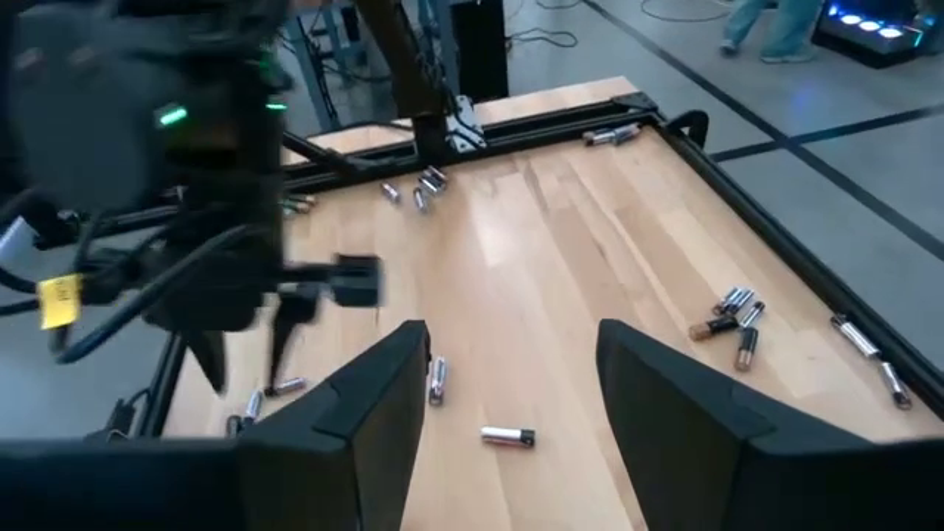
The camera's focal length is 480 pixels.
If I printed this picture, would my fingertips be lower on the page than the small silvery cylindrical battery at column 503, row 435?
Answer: no
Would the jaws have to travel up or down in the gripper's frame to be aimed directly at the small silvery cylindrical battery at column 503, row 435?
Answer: down
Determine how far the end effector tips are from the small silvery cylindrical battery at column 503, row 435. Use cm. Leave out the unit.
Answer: 35.9
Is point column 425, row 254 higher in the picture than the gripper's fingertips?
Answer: yes
